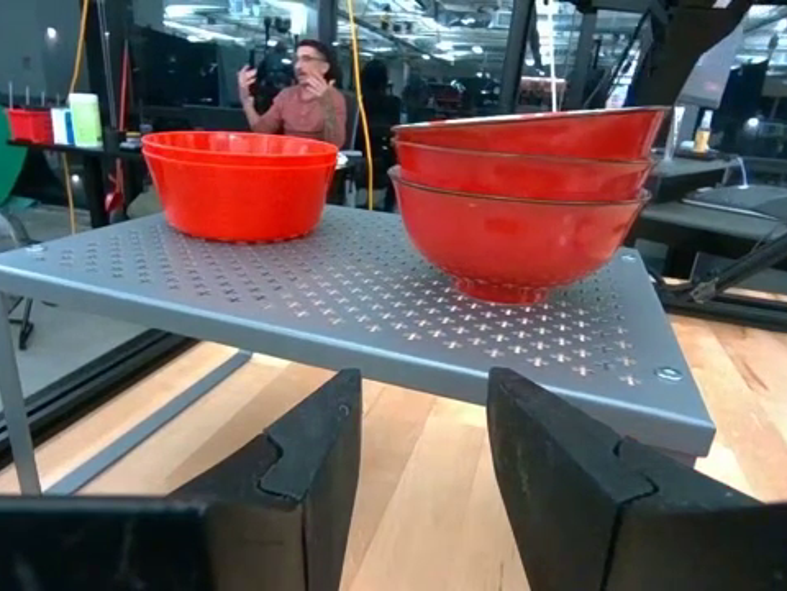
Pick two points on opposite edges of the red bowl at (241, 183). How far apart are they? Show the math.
Physical size ≈ 10.0 cm
Opposite edges: (160, 194), (322, 204)
Apparent size = √((322 − 160)² + (204 − 194)²) = 162 px
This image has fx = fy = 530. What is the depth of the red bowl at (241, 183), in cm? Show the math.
Distance = focal length × physical size / apparent size = 530 × 10.0 / 162 = 32.7 cm
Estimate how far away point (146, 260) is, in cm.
28.3
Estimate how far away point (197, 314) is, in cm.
22.3
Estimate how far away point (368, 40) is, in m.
3.234
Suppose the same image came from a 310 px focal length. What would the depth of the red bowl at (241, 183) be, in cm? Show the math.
Distance = focal length × physical size / apparent size = 310 × 10.0 / 162 = 19.1 cm
